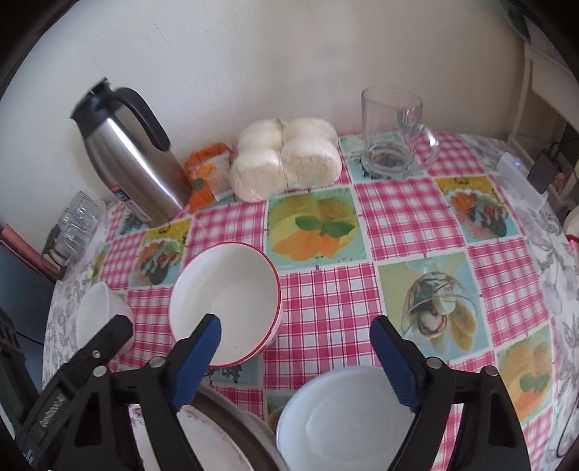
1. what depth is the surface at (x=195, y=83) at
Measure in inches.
approx. 11 in
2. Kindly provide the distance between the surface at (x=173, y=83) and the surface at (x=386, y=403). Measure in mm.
approx. 534 mm
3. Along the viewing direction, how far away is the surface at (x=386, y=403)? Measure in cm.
approx. 14 cm
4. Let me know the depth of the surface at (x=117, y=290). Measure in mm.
approx. 299 mm
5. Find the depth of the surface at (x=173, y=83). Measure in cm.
approx. 27 cm
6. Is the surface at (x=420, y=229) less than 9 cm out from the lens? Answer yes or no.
no
